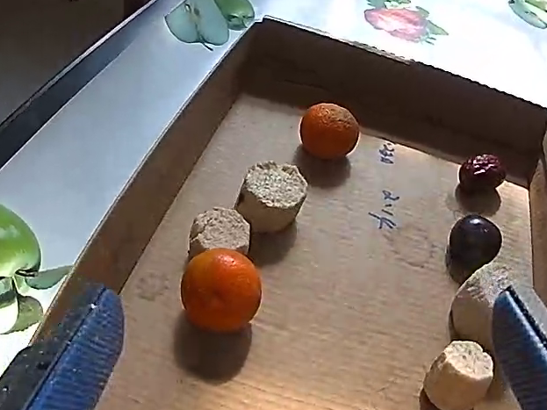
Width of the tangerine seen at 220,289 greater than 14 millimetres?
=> yes
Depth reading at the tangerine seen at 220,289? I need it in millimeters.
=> 199 millimetres
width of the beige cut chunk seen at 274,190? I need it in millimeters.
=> 28 millimetres
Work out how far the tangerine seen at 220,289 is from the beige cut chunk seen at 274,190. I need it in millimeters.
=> 63 millimetres
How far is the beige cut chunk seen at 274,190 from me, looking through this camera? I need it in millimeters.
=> 248 millimetres
